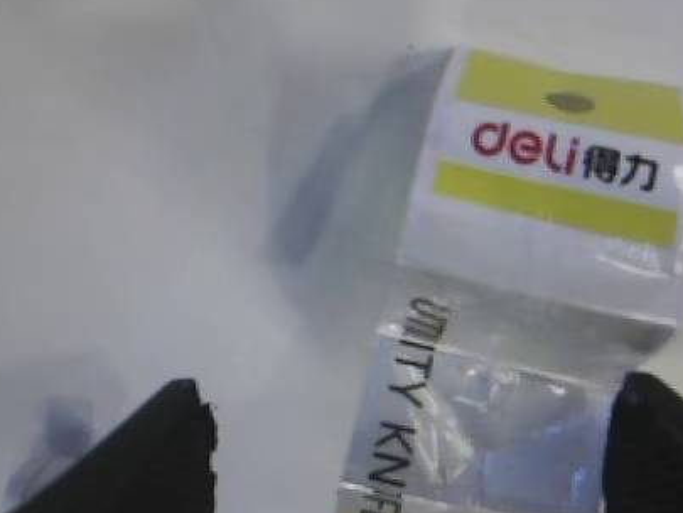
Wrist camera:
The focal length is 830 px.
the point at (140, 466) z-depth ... 9.4 cm
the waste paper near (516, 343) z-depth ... 11.7 cm
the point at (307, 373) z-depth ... 15.3 cm
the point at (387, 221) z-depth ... 14.2 cm
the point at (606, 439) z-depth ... 11.6 cm
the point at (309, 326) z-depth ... 15.0 cm
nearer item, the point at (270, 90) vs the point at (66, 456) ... The point at (270, 90)
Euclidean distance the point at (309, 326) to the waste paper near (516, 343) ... 4.5 cm
